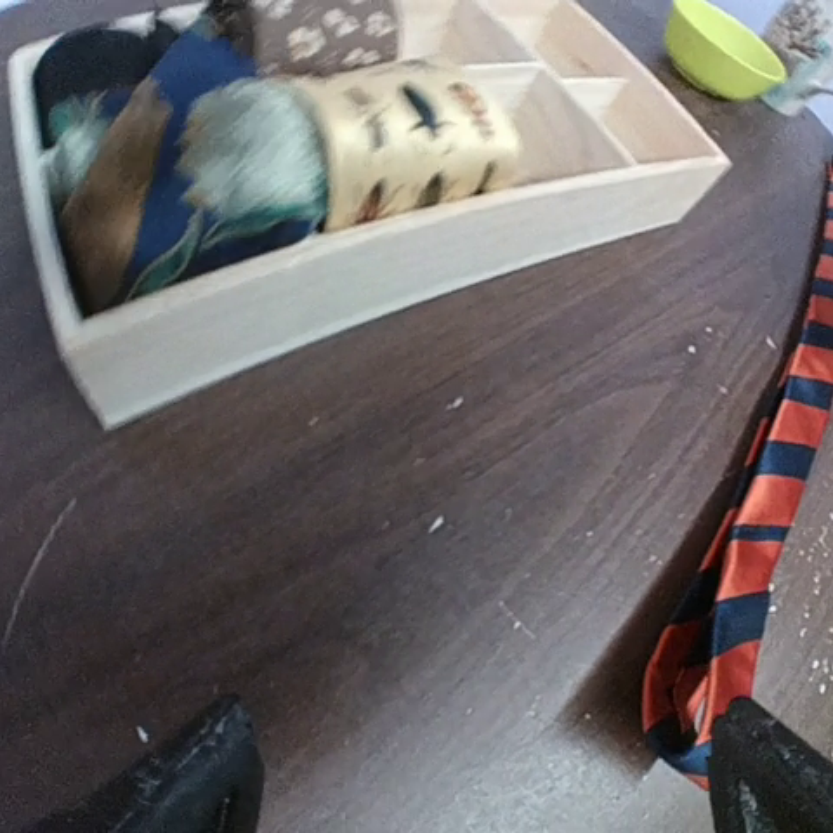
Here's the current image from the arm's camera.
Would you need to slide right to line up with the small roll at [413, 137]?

no

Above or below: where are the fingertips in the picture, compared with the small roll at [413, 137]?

below

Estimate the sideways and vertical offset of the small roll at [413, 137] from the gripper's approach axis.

2.2 cm left; 10.2 cm up

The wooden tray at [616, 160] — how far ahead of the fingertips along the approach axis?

about 20.4 cm

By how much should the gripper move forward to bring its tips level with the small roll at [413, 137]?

about 11.9 cm

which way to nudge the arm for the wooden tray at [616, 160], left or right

right

